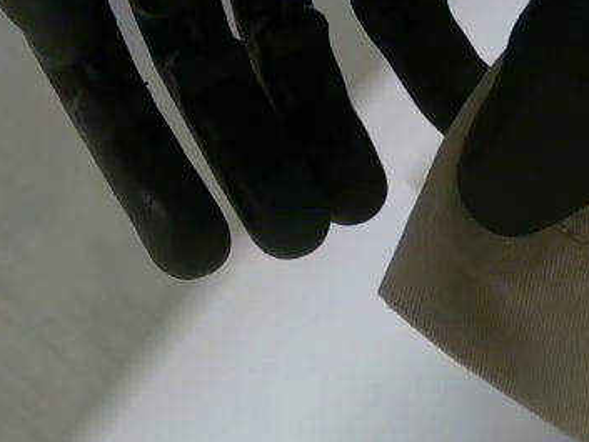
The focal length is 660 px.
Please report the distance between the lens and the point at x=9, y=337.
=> 24.3 inches
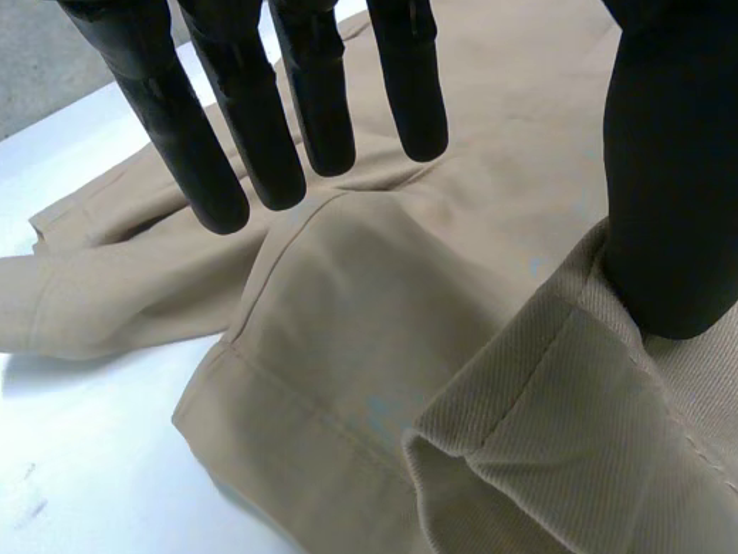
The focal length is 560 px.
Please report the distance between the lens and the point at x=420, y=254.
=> 7.7 inches
